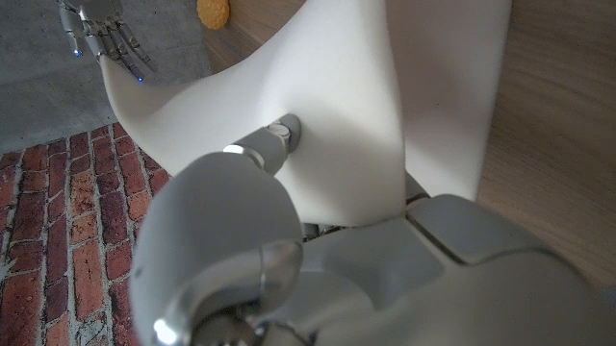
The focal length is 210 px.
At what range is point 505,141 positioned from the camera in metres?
0.224

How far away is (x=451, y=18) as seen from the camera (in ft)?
0.702

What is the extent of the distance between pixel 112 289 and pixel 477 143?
0.757m

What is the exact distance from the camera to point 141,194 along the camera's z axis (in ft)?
2.213

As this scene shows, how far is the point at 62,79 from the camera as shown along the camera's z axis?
0.782 metres

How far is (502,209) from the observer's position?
250 millimetres

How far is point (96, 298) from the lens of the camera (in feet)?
1.645

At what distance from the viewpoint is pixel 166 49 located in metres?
0.910

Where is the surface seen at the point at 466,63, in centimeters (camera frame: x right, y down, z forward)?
(16.6, -10.8, 21.9)

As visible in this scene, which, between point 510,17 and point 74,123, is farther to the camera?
point 74,123

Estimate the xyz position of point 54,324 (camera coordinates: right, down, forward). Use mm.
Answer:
(-550, 297, 475)

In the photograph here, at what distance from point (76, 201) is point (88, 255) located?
204mm

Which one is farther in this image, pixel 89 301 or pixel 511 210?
pixel 89 301

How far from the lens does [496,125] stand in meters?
0.224

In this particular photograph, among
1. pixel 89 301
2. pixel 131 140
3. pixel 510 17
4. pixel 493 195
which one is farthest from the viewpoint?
pixel 131 140

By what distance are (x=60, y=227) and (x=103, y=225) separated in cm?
11.9

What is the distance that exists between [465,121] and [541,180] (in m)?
0.086

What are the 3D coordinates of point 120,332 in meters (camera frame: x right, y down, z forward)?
(-0.393, 0.305, 0.462)

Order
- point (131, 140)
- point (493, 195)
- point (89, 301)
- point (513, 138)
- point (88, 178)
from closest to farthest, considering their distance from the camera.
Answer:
point (513, 138) → point (493, 195) → point (89, 301) → point (88, 178) → point (131, 140)

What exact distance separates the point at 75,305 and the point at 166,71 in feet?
2.782

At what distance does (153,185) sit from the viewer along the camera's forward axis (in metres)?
0.698

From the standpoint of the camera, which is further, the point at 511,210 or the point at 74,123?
the point at 74,123

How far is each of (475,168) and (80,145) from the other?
46.53 inches
